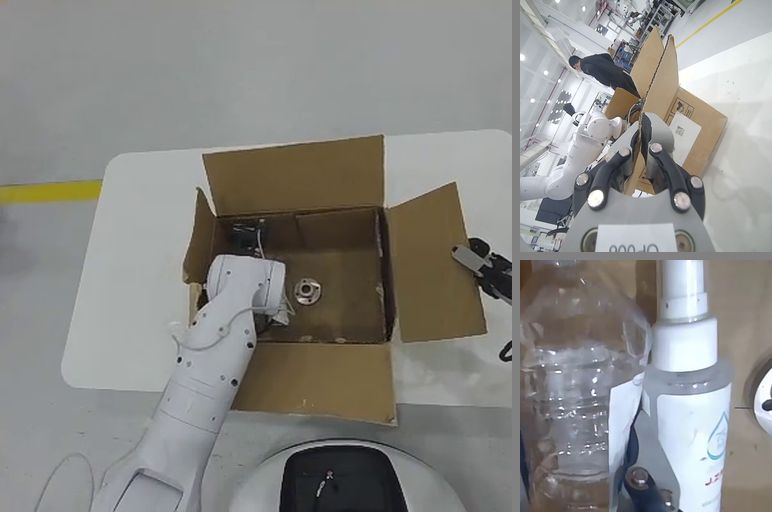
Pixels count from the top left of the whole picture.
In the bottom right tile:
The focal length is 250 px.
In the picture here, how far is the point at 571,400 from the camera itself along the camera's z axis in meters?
0.085

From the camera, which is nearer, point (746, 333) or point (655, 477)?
point (655, 477)

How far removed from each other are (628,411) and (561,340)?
0.038 metres

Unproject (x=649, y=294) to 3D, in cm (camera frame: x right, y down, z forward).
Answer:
(0.1, -4.4, 13.3)

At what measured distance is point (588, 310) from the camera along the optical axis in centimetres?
8.6

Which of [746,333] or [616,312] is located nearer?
[616,312]

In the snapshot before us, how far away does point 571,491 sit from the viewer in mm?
96

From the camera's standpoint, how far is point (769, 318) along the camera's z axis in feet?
0.457

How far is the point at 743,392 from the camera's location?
6.04 inches

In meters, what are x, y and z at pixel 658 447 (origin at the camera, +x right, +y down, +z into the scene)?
(0.005, 0.026, 0.109)

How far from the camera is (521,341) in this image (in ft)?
0.260

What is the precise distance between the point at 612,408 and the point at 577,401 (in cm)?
1.4

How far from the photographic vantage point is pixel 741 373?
15.0 cm

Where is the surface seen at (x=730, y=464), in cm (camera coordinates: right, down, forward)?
(5.2, 5.0, 17.1)

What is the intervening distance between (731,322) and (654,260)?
0.047m

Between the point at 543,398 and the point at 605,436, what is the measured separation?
0.028 meters

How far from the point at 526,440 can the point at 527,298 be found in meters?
0.055

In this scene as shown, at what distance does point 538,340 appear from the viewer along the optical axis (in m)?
0.079

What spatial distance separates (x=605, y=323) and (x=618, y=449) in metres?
0.049

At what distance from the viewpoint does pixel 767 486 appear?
0.176 meters
